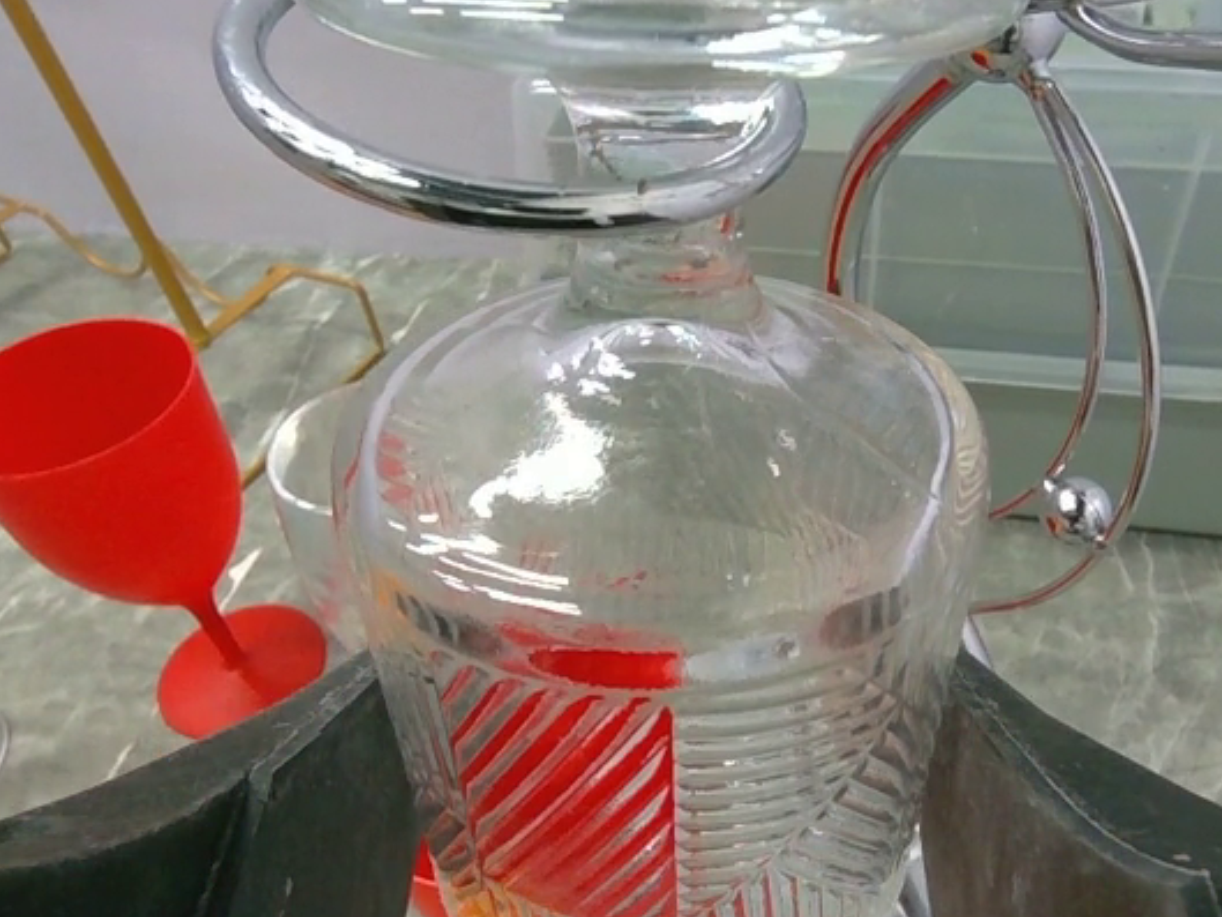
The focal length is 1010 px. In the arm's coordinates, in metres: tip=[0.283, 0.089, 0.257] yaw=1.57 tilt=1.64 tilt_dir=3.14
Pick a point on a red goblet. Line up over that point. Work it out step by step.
Red goblet: pixel (82, 391)
Where the gripper would land: (677, 652)
Offset right in the picture ≈ -0.240 m
Offset up in the picture ≈ 0.204 m
Picture right, in the arm's axes = (cos(yaw), sin(yaw)) = (cos(1.57), sin(1.57)) = (0.001, 1.000)
Picture up, in the arm's axes = (-sin(yaw), cos(yaw)) = (-1.000, 0.001)
Move = offset right × picture right + offset up × picture up = -0.240 × (0.001, 1.000) + 0.204 × (-1.000, 0.001) = (-0.204, -0.240) m
Goal = tip + move = (0.283, 0.089) + (-0.204, -0.240) = (0.079, -0.151) m
Distance to move = √((-0.204)² + (-0.240)²) = 0.315 m
Already lined up (within 0.02 m)? 0.315 ≥ 0.02, so no
